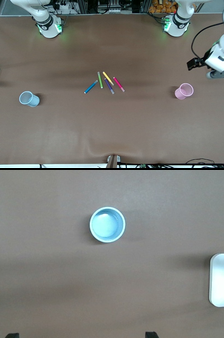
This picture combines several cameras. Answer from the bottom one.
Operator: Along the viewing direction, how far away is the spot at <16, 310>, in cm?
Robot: ~65.8 cm
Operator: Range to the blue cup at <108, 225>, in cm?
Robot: ~63.2 cm
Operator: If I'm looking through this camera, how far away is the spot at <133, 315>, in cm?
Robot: ~68.3 cm
